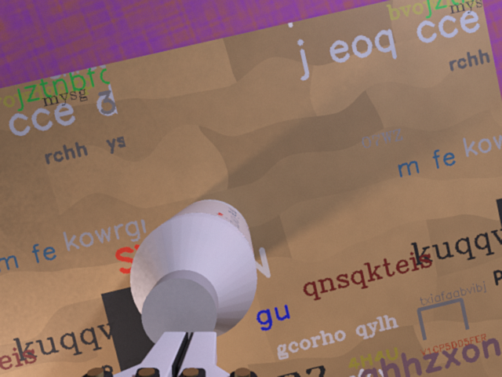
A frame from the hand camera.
**In gripper-forward terms, how far away is the bottle from the tips? A rough figure will do. Tell me briefly.**
38mm in the pointing direction.

**In gripper-forward terms, how far away is point x=9, y=287 from the tips? A rough figure will do. Tell me briefly.**
168mm in the pointing direction.

**In gripper-forward terms, how far away is point x=436, y=156 from the tips? A rough figure will do. Tell me briefly.**
191mm in the pointing direction.

**In gripper-forward terms, how far away is point x=42, y=178 from the tips? A rough figure will do. Tell me briefly.**
172mm in the pointing direction.

**Compared with the jaws, is point x=42, y=178 on the left or the right? Tell me briefly.**
Left!

**how far sideways is point x=436, y=156 from the tool tip
A rough figure will do. Tell me briefly.**
Probably 175mm to the right.

